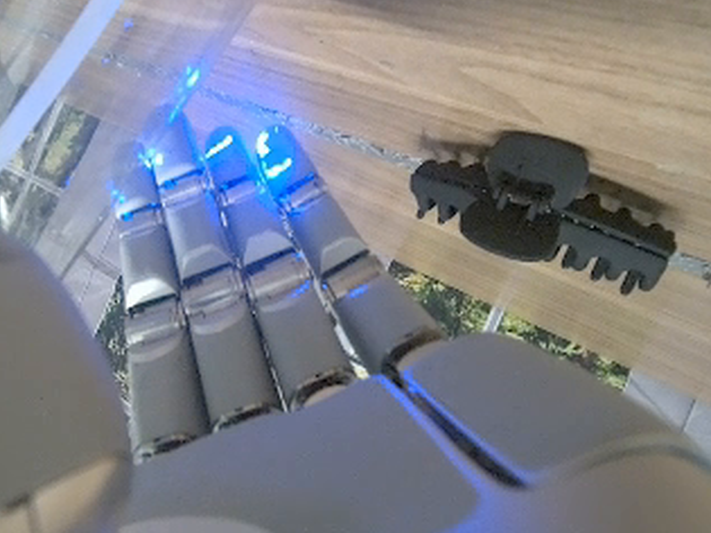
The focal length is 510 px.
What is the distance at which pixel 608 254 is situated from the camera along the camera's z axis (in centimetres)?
23.5

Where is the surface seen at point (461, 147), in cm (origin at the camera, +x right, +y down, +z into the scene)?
(4.7, -5.2, 26.8)

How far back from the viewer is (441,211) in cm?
26.8

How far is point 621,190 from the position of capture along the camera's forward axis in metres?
0.240

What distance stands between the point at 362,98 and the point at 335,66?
0.024 m

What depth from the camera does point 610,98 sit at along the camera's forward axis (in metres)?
0.192

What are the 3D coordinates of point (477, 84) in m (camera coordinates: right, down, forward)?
(0.043, -0.064, 0.215)

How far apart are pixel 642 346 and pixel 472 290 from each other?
0.451 feet

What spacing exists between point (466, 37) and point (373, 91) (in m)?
0.069

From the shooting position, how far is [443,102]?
238 millimetres

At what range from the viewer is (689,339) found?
36.5 cm

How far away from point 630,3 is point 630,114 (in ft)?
0.156

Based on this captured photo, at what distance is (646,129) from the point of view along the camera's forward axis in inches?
7.82

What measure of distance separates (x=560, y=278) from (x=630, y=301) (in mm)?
39

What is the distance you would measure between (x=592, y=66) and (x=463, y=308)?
0.381m

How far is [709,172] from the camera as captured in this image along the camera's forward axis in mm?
207

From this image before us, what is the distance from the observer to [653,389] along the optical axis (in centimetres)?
50.4

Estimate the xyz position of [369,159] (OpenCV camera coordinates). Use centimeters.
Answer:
(0.5, -6.2, 33.6)
